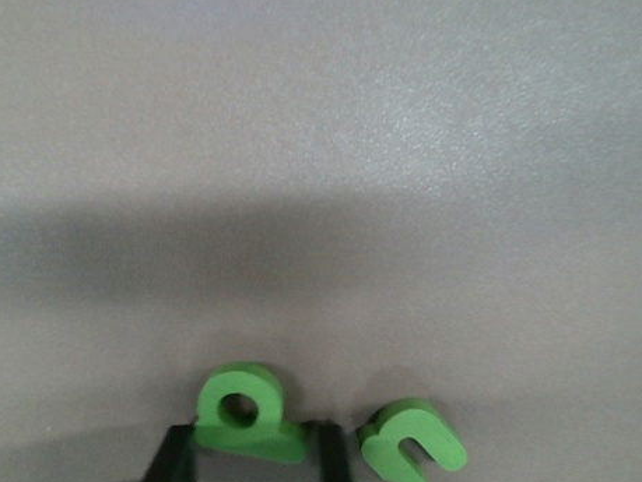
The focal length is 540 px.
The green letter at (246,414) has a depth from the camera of 15 centimetres.
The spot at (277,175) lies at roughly 15 centimetres from the camera.
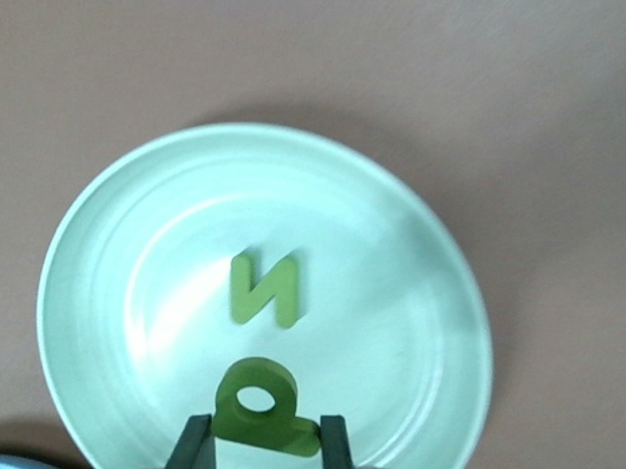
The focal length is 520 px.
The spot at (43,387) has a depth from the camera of 27 centimetres.
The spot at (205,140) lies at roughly 20 centimetres from the camera.
